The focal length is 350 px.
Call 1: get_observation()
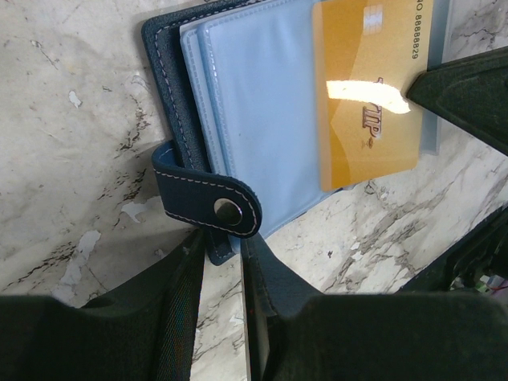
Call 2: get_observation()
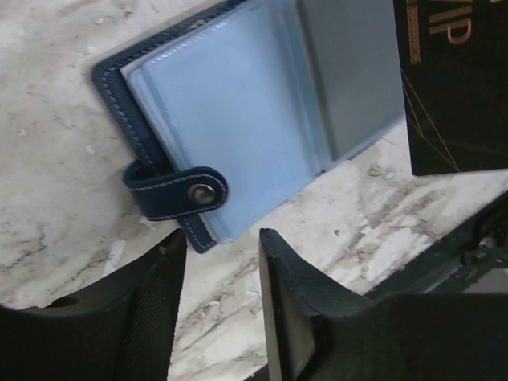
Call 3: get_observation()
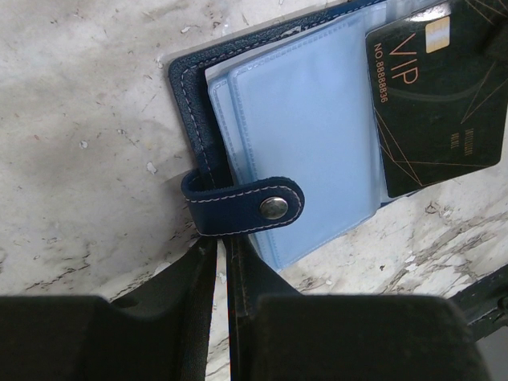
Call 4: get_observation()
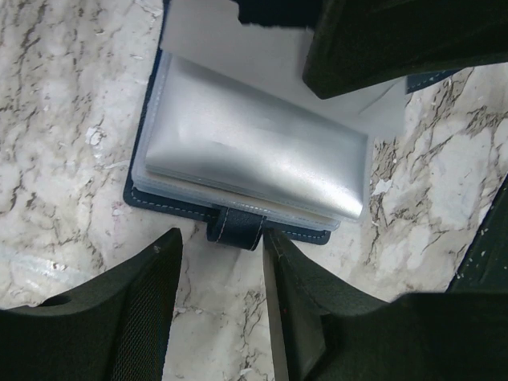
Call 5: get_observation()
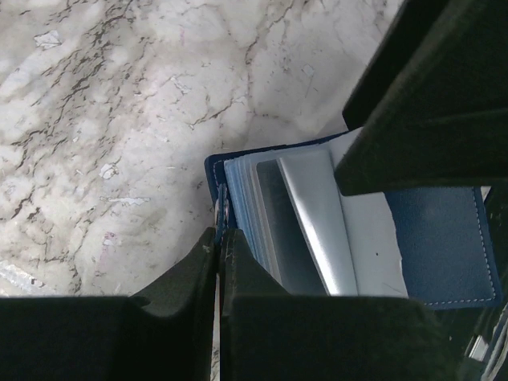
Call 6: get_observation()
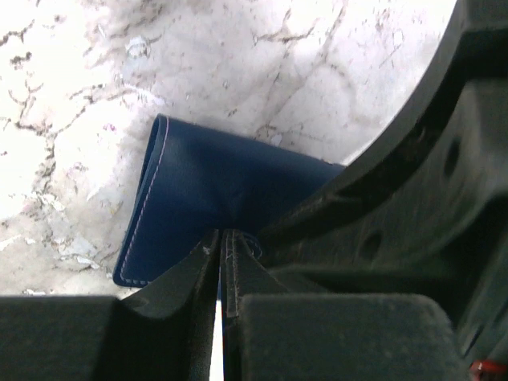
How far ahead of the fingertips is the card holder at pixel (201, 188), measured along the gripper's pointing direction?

1.1 centimeters

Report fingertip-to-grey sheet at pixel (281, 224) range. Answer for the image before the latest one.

2.8 centimeters

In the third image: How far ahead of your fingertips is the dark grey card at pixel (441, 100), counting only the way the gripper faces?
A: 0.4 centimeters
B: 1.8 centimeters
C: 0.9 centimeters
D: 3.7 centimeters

D: 3.7 centimeters

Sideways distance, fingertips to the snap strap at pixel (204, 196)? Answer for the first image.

left 0.3 centimeters

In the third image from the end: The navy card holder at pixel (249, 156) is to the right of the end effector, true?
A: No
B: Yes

B: Yes

